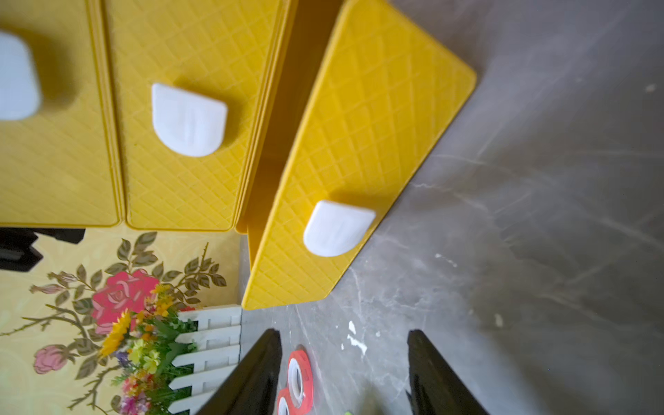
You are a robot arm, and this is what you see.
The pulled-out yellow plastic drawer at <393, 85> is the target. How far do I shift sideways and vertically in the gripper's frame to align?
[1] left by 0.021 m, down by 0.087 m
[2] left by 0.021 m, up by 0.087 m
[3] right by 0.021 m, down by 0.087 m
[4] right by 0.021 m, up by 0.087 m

4

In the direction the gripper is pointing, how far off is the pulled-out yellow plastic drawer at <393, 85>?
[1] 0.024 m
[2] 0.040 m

2

